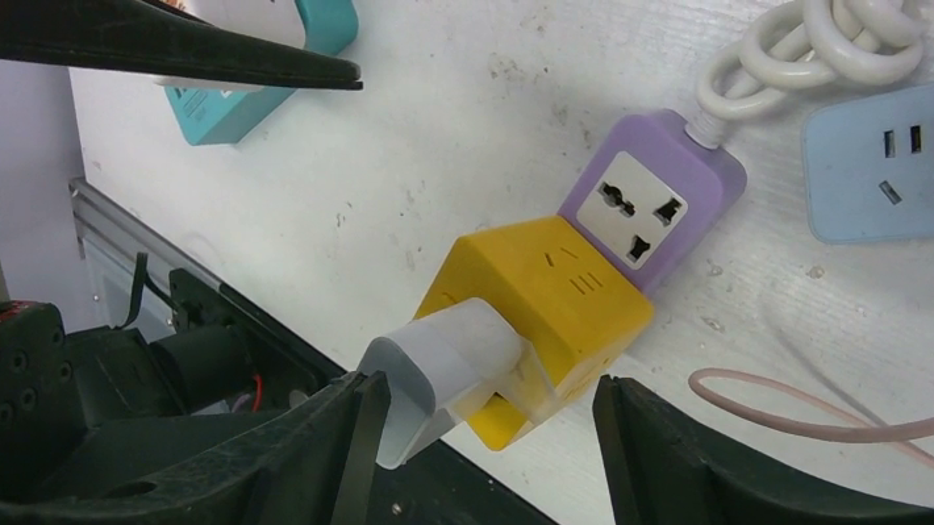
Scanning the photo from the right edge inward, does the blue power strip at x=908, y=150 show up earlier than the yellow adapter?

yes

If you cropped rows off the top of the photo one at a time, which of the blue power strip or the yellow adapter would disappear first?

the blue power strip

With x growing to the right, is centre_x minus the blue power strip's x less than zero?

yes

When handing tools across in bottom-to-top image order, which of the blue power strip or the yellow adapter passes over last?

the blue power strip

